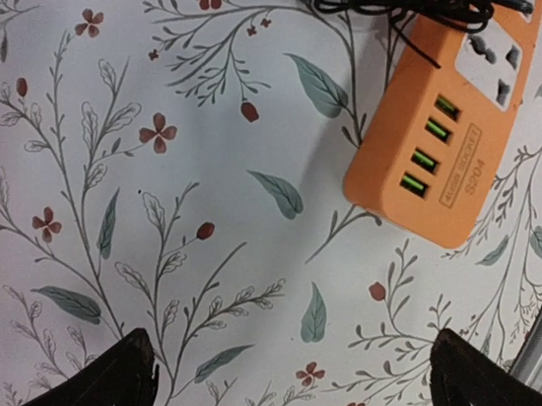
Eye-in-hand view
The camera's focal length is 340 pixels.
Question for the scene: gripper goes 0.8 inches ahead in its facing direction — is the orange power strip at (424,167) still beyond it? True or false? True
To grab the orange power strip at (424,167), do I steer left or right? Right
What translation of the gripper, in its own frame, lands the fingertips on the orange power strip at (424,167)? Right: 1.8 inches, up: 1.7 inches, forward: 1.7 inches
